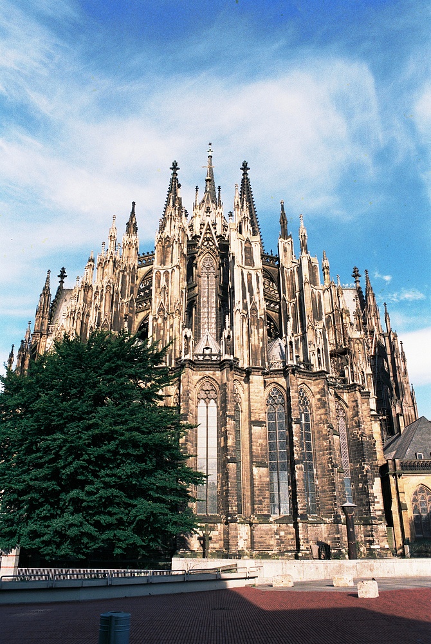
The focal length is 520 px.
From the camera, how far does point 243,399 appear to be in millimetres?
34125

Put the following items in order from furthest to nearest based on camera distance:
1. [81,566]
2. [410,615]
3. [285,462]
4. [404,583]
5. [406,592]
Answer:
[285,462]
[81,566]
[404,583]
[406,592]
[410,615]

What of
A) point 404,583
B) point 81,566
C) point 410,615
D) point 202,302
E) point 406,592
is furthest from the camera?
point 202,302

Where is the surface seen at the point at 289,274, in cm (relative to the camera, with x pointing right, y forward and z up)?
(588, 4103, 374)

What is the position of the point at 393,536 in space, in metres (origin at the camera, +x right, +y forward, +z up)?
(13.02, 37.97, -15.65)

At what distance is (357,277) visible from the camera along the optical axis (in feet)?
221

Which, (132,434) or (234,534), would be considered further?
(234,534)

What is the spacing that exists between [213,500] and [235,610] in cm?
1833

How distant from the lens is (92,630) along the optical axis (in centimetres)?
1060

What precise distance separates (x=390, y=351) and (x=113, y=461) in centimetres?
4307

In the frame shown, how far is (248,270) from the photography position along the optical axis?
3884 centimetres

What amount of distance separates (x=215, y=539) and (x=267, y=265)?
23.6 m

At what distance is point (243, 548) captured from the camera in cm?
2955

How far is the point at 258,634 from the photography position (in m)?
10.2

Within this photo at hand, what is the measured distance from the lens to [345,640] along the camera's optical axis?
9523 millimetres

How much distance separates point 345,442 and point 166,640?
29.5 metres

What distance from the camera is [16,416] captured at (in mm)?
26359

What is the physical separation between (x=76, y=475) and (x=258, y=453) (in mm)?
12876

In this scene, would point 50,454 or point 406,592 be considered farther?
point 50,454

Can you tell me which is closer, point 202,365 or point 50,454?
point 50,454

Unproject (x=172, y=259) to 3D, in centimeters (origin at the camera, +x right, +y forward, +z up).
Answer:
(-326, 3956, 473)

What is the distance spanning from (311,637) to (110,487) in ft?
49.0

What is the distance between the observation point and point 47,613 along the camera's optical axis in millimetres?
13305
